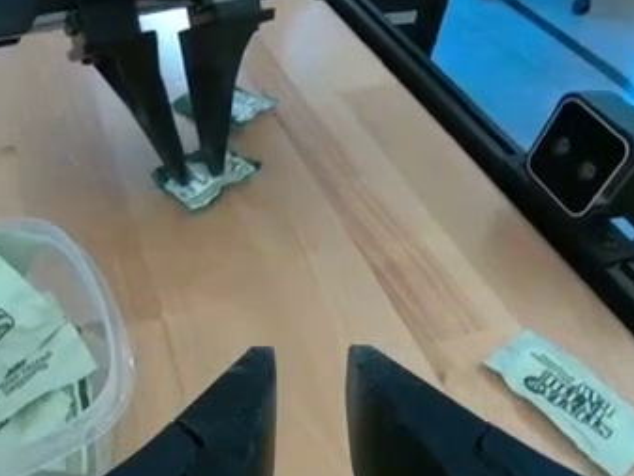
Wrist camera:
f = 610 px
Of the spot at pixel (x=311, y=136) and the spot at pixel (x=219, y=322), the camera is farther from the spot at pixel (x=311, y=136).
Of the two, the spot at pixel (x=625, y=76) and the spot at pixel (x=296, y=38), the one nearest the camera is the spot at pixel (x=296, y=38).
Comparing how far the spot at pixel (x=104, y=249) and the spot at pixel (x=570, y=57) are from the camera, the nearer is the spot at pixel (x=104, y=249).
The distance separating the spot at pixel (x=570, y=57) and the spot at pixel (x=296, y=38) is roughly 238.5 cm.
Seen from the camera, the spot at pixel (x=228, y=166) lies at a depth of 30.7 cm.
